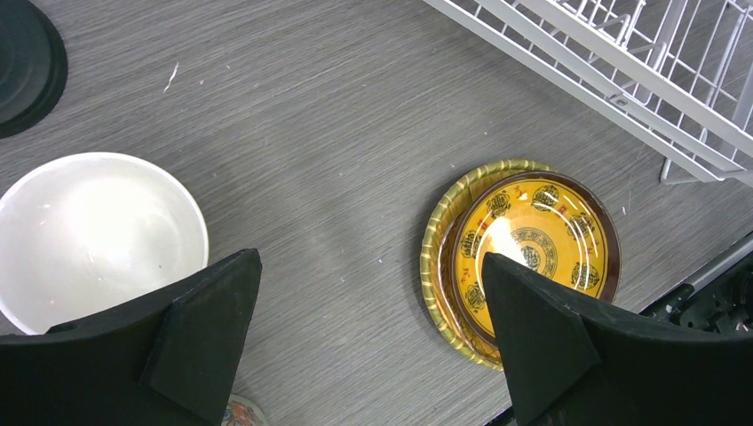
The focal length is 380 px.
> How far ahead of the fingertips, along the gripper's axis, is the white bowl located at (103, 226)? A rough figure will do.
8 centimeters
> how much do we shift the wrist sideways to center the fingers on the white bowl
A rough figure will do.
left by 19 centimeters
